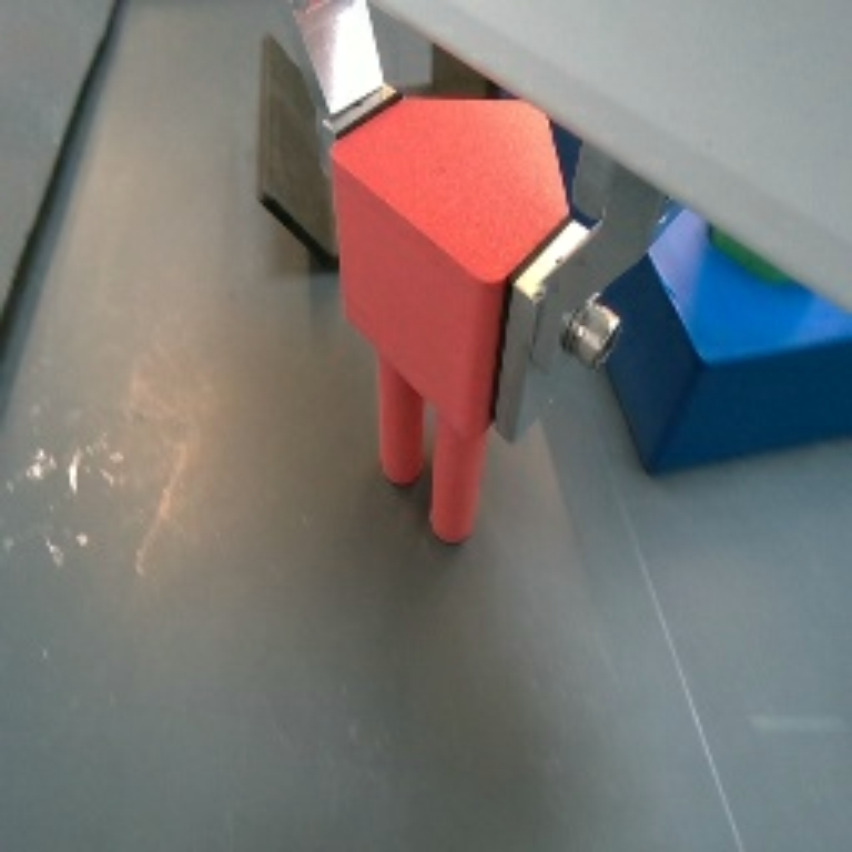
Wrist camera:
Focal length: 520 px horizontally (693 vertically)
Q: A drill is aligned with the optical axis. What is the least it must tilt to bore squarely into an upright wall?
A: 53°
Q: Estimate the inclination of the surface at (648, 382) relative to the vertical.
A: 0°
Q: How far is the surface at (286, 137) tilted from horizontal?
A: 52°
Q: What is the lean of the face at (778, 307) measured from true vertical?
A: 90°
